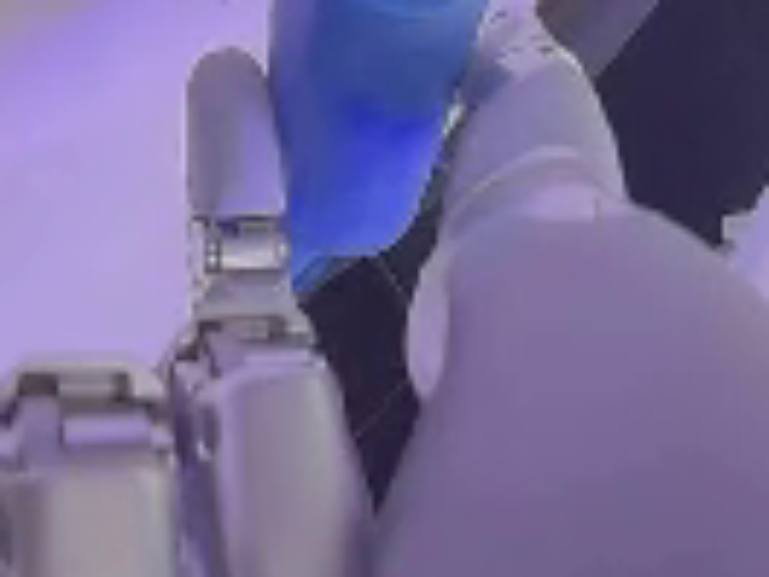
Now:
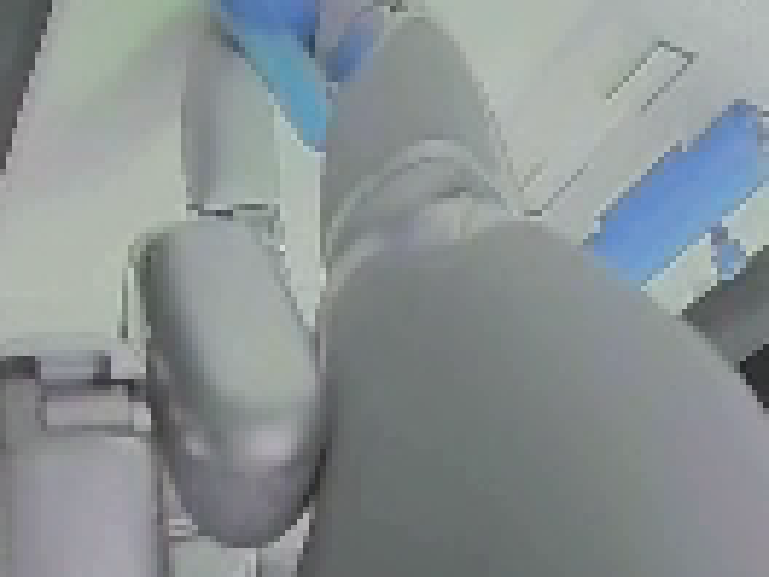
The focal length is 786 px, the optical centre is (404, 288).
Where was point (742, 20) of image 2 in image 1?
out of view
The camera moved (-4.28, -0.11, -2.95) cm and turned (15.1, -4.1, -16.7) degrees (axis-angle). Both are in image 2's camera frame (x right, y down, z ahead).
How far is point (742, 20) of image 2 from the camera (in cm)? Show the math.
Same point in image 1: out of view, so can't triangulate
Depth by eye ≈ 19.2 cm
